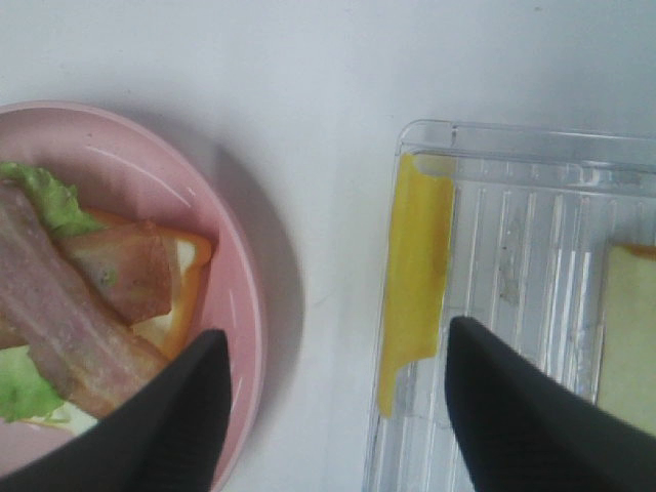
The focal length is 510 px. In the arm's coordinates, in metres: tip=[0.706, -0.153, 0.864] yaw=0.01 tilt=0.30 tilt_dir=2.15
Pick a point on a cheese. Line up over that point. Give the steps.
Cheese: at (415, 265)
Going straight down, the gripper lands at: (365, 265)
Offset right in the picture ≈ 0.022 m
Offset up in the picture ≈ 0.005 m
Picture right, in the arm's axes = (cos(yaw), sin(yaw)) = (cos(0.01), sin(0.01)) = (1.000, 0.010)
Picture up, in the arm's axes = (-sin(yaw), cos(yaw)) = (-0.010, 1.000)
Move = offset right × picture right + offset up × picture up = 0.022 × (1.000, 0.010) + 0.005 × (-0.010, 1.000) = (0.022, 0.005) m
Goal = tip + move = (0.706, -0.153) + (0.022, 0.005) = (0.728, -0.148) m
Distance to move = √(0.022² + 0.005²) = 0.023 m
Lined up to begin with (within 0.02 m)? 0.023 ≥ 0.02, so no
